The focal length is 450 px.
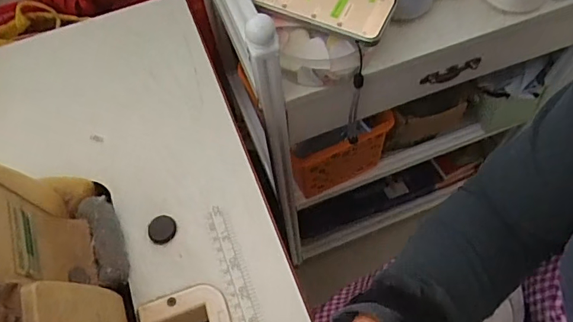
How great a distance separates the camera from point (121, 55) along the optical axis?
1.581 ft

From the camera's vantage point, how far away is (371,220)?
41.38 inches

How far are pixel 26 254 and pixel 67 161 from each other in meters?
0.145

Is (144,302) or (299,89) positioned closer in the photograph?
(144,302)

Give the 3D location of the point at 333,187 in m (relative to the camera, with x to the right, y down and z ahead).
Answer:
(0.079, 0.046, 0.775)

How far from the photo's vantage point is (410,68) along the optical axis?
54.2 centimetres

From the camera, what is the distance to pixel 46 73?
0.471m

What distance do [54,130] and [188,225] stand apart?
172 mm

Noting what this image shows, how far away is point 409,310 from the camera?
29.9 cm

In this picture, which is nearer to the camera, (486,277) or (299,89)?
(486,277)

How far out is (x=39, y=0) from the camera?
65.3 cm

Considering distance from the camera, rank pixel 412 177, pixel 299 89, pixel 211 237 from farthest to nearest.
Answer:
pixel 412 177 → pixel 299 89 → pixel 211 237

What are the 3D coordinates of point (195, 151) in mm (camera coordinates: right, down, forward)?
(-89, -9, 445)

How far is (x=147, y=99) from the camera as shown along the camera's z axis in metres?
0.467

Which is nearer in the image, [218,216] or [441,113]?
[218,216]

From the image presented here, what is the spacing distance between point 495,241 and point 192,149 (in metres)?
0.279

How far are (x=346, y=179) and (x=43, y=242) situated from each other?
0.515m

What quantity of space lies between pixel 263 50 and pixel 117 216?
0.200 m

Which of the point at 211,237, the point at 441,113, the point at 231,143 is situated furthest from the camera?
the point at 441,113

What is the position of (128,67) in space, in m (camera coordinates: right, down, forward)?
(-0.168, -0.100, 0.479)

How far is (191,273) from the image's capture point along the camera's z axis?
383 mm

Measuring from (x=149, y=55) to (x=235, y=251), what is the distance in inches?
9.29

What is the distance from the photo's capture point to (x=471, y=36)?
0.528m
